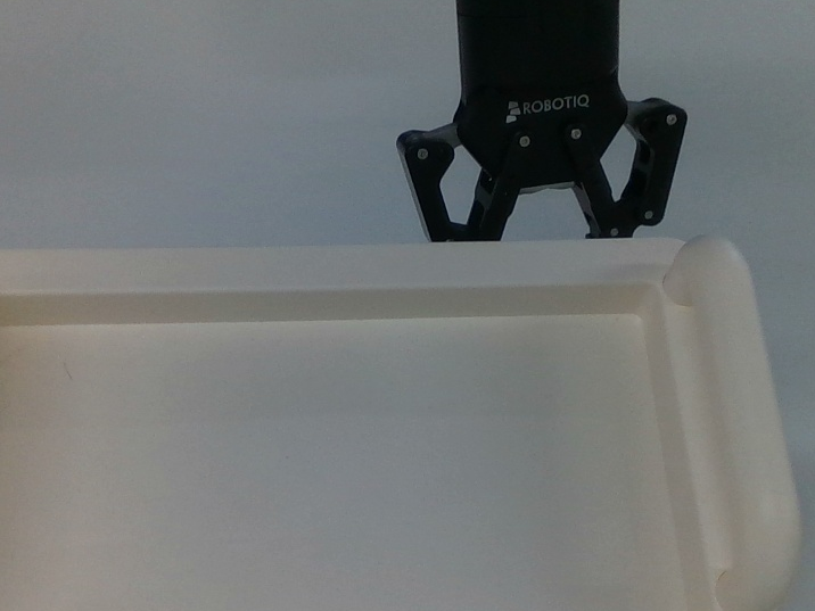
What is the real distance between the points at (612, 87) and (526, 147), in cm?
5.1
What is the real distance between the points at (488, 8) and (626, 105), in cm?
8.8
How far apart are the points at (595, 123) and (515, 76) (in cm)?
5.7
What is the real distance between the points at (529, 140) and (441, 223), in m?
0.058
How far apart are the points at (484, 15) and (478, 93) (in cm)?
3.8
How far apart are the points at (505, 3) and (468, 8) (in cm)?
2.1
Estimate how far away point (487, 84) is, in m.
0.460
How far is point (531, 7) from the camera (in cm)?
43.6
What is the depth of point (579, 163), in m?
0.486
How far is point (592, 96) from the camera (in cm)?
48.1
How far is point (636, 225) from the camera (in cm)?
51.5
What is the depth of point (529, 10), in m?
0.437
